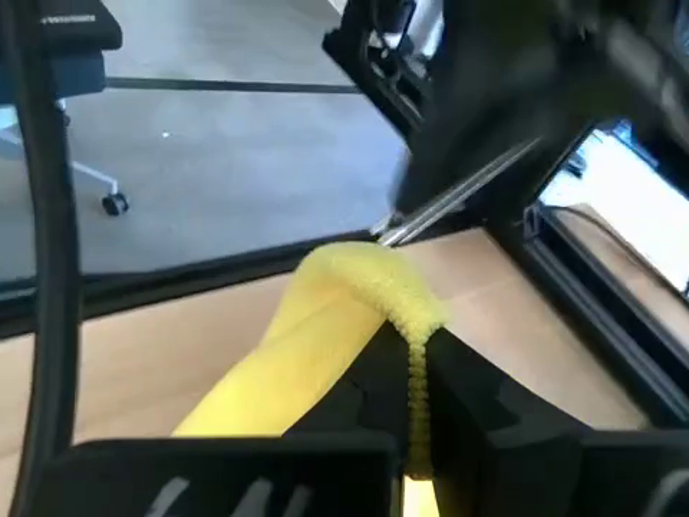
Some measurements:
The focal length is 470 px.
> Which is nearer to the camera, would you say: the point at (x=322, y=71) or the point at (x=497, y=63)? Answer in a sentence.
That would be the point at (x=497, y=63).
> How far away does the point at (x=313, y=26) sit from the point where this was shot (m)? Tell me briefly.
About 2.642m.
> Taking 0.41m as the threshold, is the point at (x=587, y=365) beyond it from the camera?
No.
